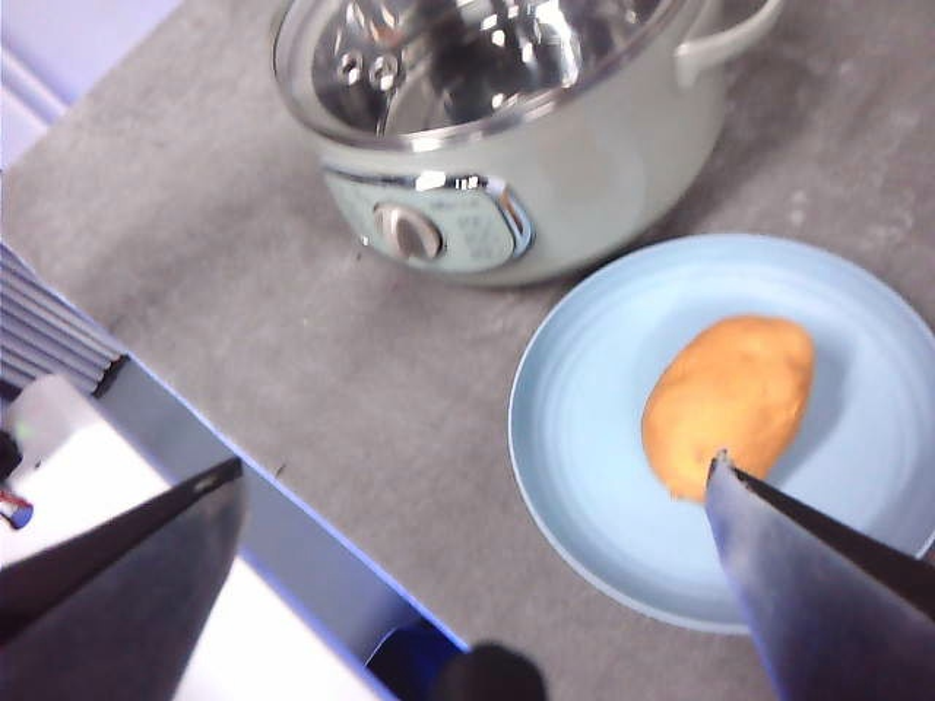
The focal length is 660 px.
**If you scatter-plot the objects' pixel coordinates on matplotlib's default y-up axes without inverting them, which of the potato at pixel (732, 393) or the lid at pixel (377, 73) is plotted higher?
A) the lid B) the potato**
B) the potato

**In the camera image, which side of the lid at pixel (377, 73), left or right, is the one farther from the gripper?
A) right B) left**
B) left

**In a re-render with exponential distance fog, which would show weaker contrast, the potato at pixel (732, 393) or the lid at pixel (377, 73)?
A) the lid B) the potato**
A) the lid

